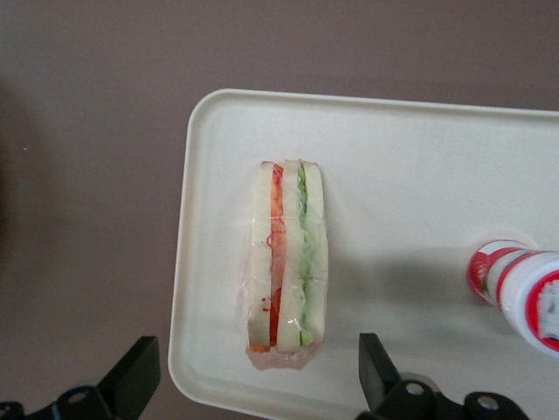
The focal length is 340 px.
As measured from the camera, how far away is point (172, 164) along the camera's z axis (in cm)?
29.5

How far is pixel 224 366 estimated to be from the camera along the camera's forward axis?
0.29m

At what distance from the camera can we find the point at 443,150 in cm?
25.0

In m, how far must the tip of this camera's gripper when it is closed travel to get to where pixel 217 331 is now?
0.15

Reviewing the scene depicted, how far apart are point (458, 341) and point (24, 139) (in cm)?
42.0

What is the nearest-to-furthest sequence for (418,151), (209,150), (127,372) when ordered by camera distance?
(127,372) → (418,151) → (209,150)

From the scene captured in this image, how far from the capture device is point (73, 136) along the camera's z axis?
1.021 feet

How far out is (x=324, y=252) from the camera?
20.5 cm

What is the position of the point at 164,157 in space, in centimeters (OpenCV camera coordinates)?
(-10.3, -5.0, 29.5)

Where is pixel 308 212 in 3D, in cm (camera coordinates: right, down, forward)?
(1.7, -0.2, 22.1)

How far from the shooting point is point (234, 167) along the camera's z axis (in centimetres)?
28.1

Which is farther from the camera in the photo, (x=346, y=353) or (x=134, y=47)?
(x=134, y=47)

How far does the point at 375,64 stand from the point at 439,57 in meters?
0.05

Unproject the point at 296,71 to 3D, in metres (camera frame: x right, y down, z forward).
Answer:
(0.011, -0.114, 0.269)

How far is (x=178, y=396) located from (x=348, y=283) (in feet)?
0.62

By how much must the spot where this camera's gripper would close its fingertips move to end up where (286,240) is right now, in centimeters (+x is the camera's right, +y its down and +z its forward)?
(1.5, -3.8, 3.6)

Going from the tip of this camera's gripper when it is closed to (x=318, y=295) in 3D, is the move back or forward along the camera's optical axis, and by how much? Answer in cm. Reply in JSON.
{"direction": "forward", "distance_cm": 2.5}

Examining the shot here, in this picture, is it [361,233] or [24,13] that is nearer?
[361,233]

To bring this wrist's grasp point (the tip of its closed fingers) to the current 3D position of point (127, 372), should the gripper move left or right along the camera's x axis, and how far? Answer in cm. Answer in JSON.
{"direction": "left", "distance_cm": 4.1}

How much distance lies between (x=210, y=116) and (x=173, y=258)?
127mm

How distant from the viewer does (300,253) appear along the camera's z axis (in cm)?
19.6

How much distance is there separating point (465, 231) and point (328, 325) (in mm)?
127

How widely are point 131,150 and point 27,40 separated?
146 millimetres

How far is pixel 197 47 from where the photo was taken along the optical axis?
0.929ft

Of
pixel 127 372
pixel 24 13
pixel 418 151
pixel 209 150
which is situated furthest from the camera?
pixel 24 13

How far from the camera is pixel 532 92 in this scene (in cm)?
23.9
